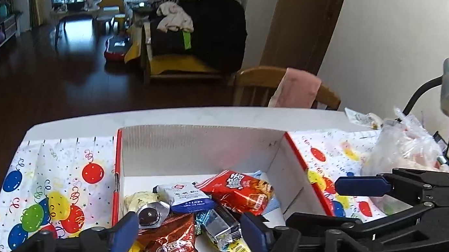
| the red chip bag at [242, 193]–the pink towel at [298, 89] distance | 67.3 centimetres |
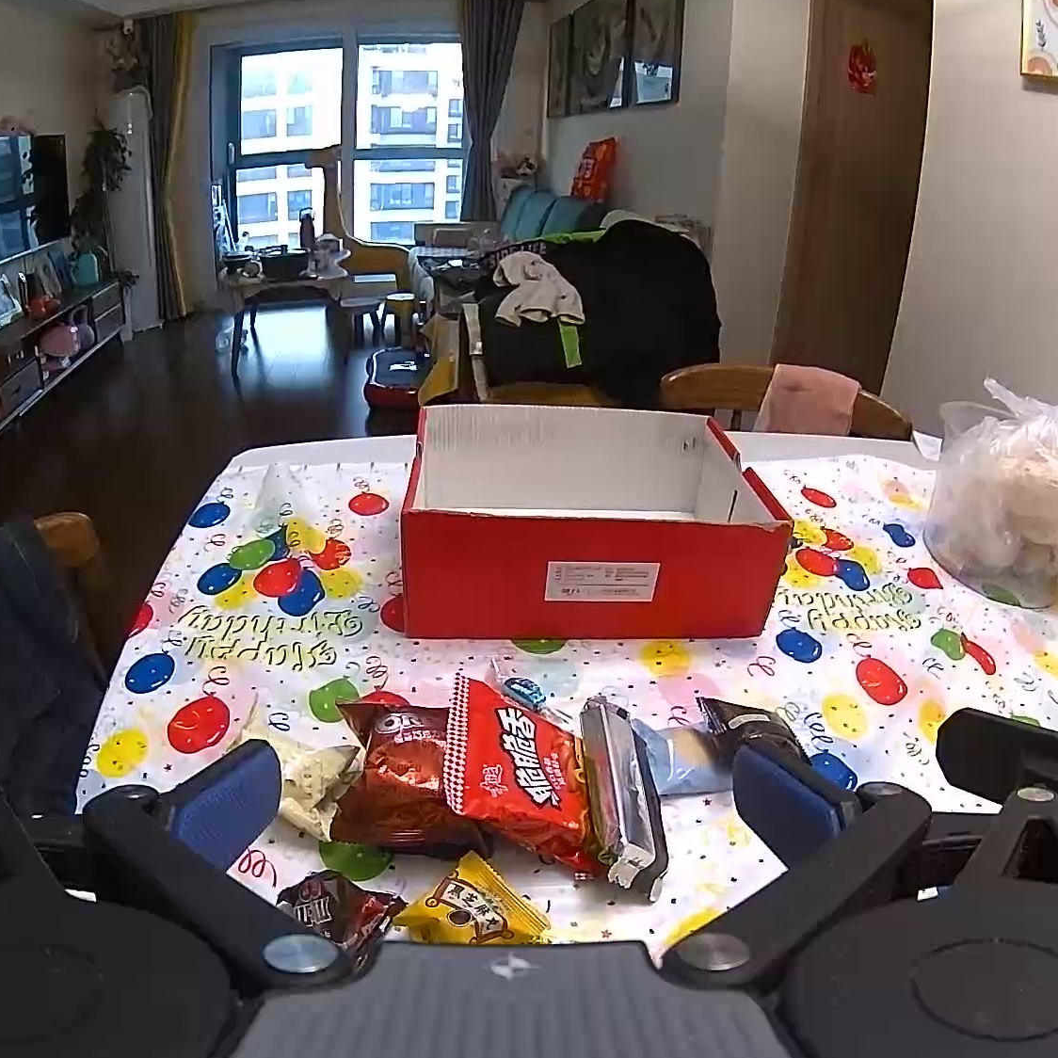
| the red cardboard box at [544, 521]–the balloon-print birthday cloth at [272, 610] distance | 23.4 centimetres |
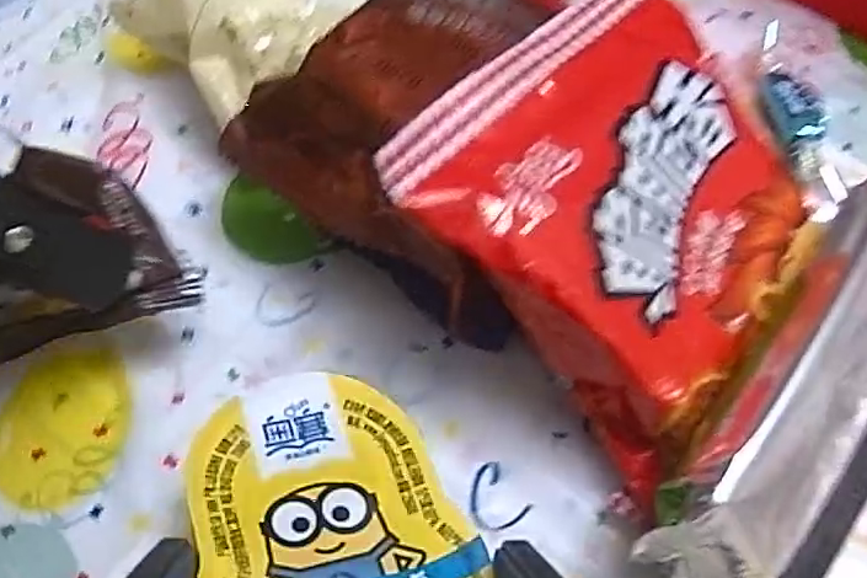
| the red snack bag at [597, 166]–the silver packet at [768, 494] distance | 7.6 centimetres |
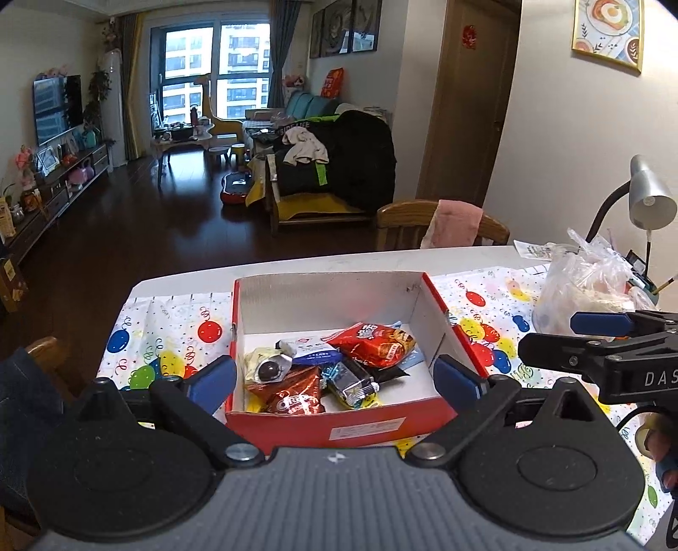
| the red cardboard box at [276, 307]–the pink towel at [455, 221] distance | 69.5 centimetres |
